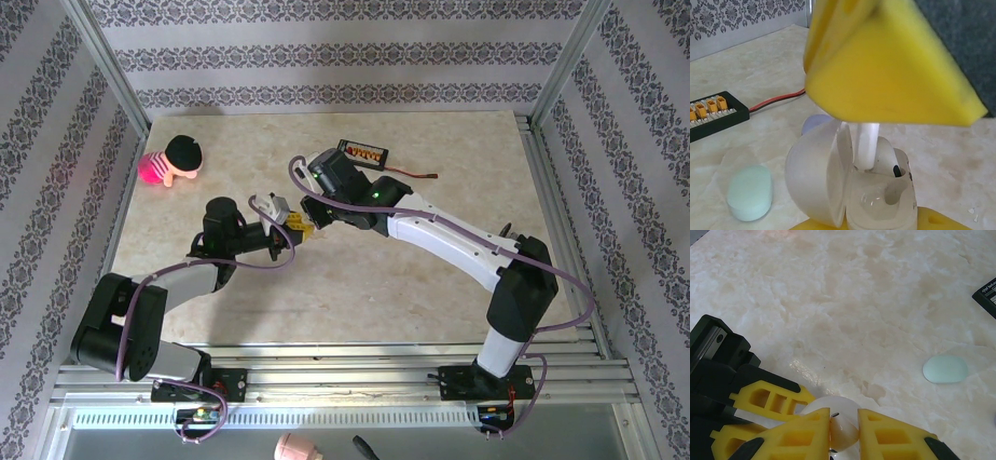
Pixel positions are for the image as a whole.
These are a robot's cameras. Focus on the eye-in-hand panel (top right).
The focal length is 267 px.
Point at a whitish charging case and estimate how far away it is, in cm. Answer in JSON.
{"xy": [878, 223], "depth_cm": 6.9}
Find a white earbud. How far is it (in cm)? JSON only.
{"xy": [866, 144], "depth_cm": 8.6}
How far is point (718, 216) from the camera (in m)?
0.264
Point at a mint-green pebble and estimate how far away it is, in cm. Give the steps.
Pixel: (749, 193)
Endpoints: (749, 166), (749, 220)
Size in the image = 220 - 166 = 54 px
Physical size: about 5.7 cm
Depth = focal length * physical size / size in the image = 267 * 5.7 / 54 = 28.2 cm
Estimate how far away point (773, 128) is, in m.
0.383
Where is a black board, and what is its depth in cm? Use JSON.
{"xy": [702, 115], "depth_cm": 36.1}
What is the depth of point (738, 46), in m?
0.598
